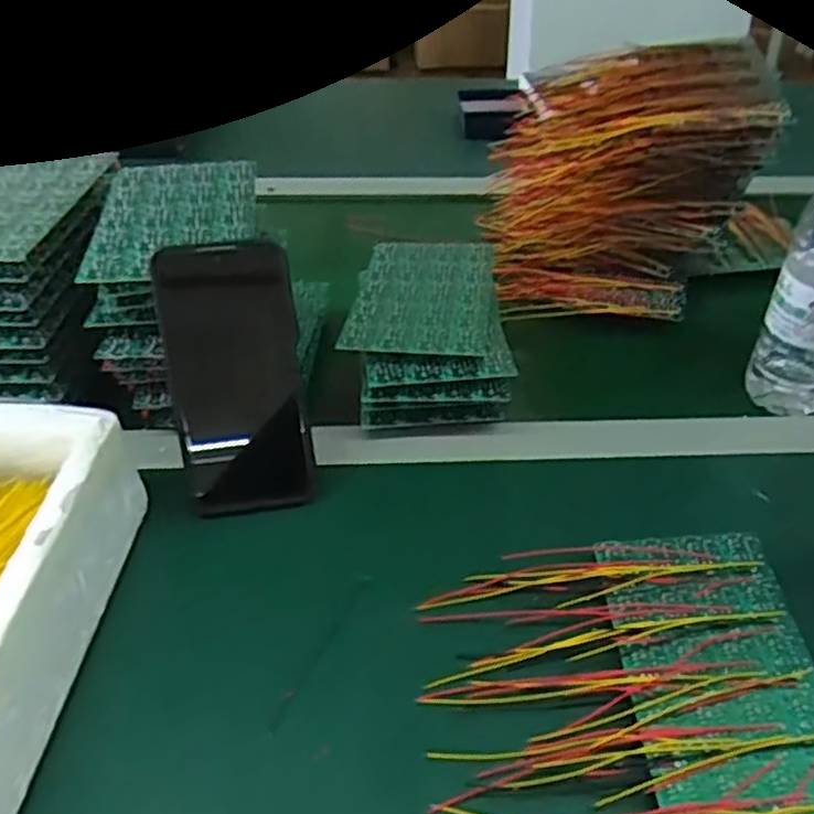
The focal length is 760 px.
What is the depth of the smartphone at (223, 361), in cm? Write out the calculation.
Opposite edges: (216, 243), (256, 511)
Physical size parallel to the image plane ≈ 17.0 cm
Size in the image = √((256 - 216)² + (511 - 243)²) = 271 px
Distance from the camera = focal length × physical size / size in the image = 760 × 17.0 / 271 = 47.7 cm
